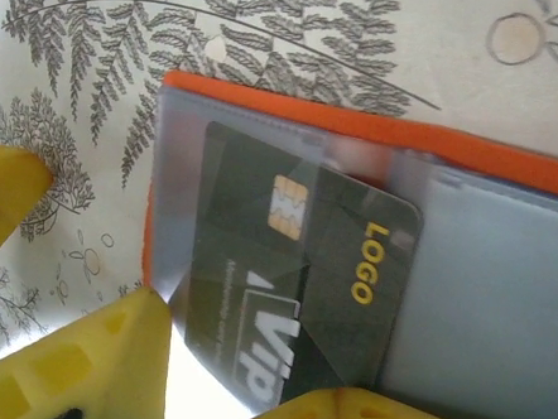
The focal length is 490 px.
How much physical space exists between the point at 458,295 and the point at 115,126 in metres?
0.11

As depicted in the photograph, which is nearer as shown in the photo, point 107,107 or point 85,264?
point 107,107

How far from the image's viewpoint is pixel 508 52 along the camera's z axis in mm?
75

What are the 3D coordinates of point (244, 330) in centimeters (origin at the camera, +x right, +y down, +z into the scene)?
(-0.8, 2.7, 11.1)

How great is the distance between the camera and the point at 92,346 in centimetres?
11.2

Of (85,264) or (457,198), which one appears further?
(85,264)

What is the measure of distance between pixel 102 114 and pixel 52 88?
1.16 inches

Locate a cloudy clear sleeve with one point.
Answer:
[177,177]

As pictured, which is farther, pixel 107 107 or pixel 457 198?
pixel 107 107

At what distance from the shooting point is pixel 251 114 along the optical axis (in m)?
0.10

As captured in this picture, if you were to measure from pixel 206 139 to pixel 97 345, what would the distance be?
51mm

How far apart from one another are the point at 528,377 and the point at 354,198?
41 mm

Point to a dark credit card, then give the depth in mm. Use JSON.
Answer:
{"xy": [303, 278], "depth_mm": 97}

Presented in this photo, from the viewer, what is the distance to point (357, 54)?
0.09 m

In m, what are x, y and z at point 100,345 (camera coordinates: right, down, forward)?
(-0.039, 0.030, 0.112)

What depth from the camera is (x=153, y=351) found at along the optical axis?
0.12 meters

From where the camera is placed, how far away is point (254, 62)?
111mm

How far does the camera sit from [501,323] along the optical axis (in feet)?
0.24

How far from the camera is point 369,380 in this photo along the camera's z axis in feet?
0.30
